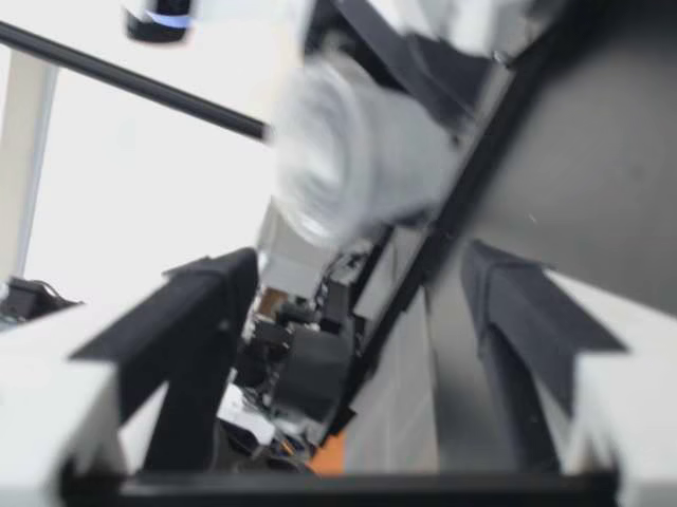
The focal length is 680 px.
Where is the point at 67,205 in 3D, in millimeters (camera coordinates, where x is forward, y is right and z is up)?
(2095, -834, 180)

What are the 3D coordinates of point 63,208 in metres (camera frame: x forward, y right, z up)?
(2.098, -0.845, 0.171)

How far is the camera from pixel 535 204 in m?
0.47

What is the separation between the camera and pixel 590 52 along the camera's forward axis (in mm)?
469

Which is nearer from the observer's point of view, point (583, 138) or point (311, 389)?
point (583, 138)

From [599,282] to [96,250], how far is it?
1992 millimetres

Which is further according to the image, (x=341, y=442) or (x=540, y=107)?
(x=341, y=442)

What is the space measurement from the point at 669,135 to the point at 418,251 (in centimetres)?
35.5

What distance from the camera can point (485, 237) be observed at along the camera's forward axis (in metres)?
0.55

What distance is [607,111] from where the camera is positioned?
41.1 cm

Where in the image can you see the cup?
(353, 148)

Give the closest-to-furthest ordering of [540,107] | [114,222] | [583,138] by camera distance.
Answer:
[583,138], [540,107], [114,222]

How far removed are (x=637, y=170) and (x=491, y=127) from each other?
249 millimetres

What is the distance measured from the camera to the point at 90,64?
0.74 meters

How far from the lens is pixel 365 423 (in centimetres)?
70.9

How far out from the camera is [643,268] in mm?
319

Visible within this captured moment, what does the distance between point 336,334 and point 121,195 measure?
1.45 m

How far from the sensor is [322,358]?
0.75 m
